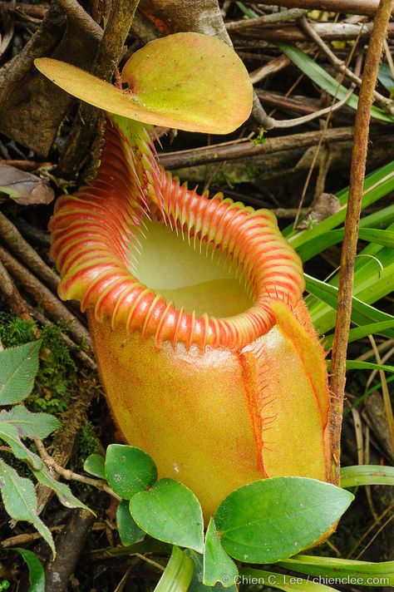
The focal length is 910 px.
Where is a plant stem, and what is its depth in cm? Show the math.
Pixel: (71, 473)
Opposite edges: (34, 442), (120, 500)
Span in pixels = √((120 − 34)² + (500 − 442)²) = 104 px
True span ≈ 4.0 cm
Depth = focal length × true span / span in pixels = 910 × 4.0 / 104 = 35.0 cm
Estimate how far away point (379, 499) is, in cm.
46.3
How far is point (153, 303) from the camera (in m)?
0.342
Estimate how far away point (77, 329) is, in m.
0.414
